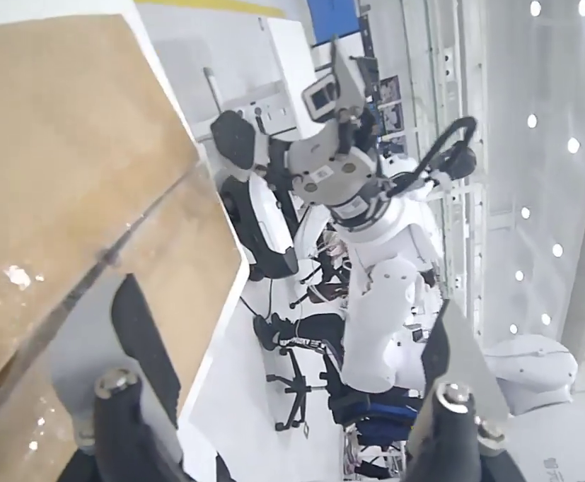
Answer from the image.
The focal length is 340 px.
pixel 317,442 distance from lens (m)	2.82
front-most of pixel 93,405, pixel 342,186	pixel 93,405
closer to camera (pixel 583,222 vs pixel 245,394)	pixel 245,394
camera depth of pixel 275,215 (m)	2.06
pixel 178,6 depth (from camera) (m)	2.16
